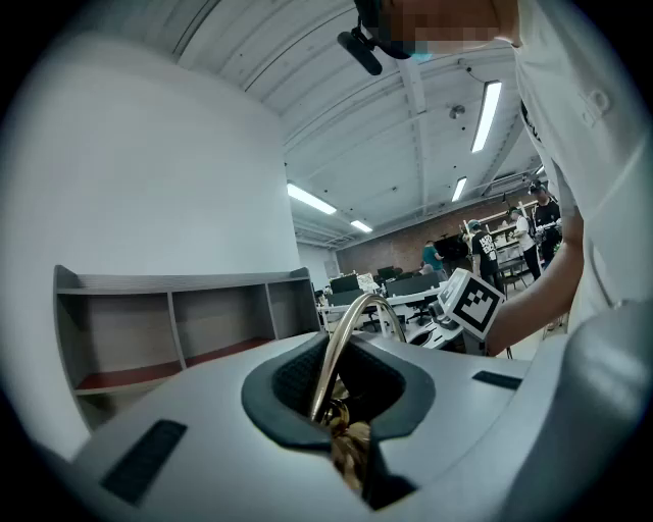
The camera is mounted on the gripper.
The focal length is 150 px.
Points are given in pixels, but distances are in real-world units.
measured distance the point at [429, 211] to the point at [412, 313]: 2.38 m
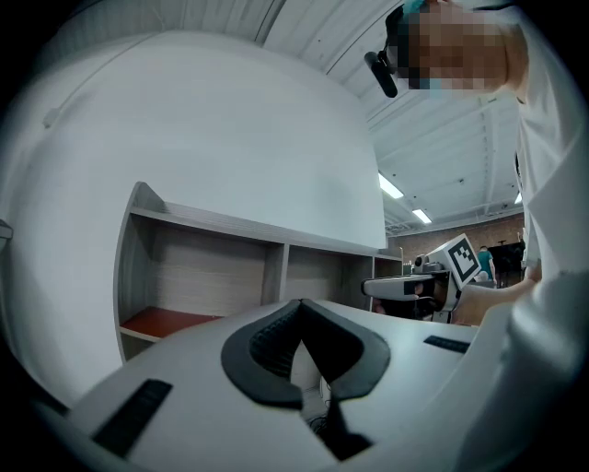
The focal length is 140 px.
measured distance the point at [203, 125] to the point at [213, 147]: 0.10 m
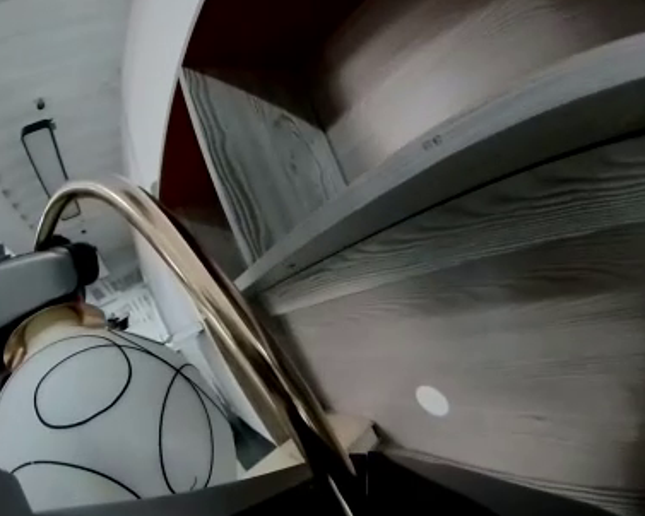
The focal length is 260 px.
measured distance the point at [235, 204] to the point at [599, 424]: 0.36 m
